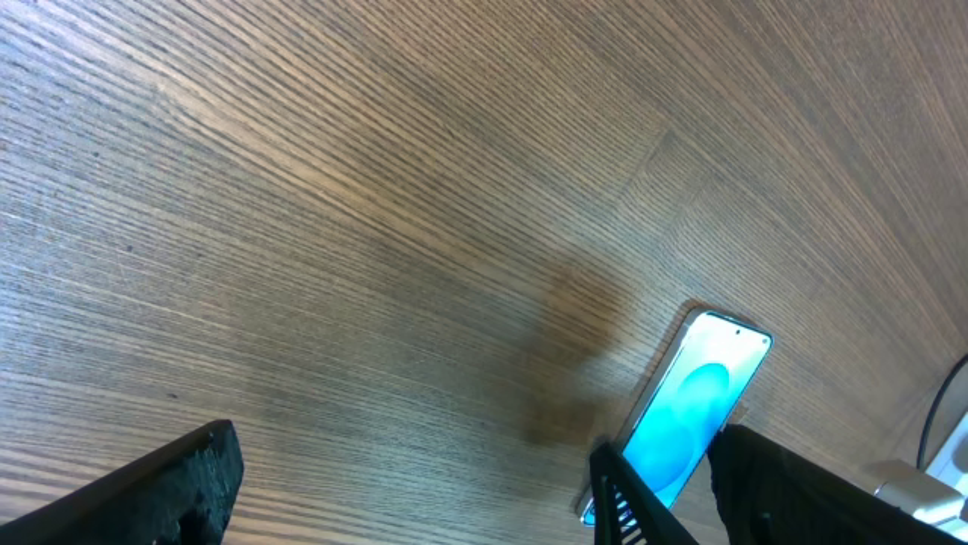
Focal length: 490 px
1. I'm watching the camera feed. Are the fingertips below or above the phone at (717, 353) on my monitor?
below
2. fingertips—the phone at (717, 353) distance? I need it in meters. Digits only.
0.225
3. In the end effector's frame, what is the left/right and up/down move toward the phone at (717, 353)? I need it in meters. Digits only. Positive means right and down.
(0.132, 0.090)
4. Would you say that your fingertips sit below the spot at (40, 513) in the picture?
no
